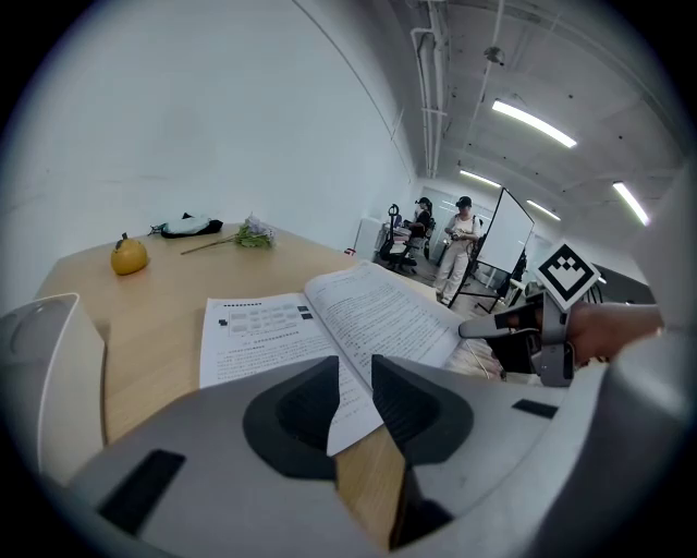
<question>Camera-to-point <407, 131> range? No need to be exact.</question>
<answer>2386 mm from the camera.</answer>
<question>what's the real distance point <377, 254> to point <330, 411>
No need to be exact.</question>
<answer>My estimate is 2748 mm.</answer>
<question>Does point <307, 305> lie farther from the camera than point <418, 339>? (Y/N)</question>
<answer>Y</answer>
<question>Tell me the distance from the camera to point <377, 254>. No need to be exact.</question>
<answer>That's 2752 mm.</answer>
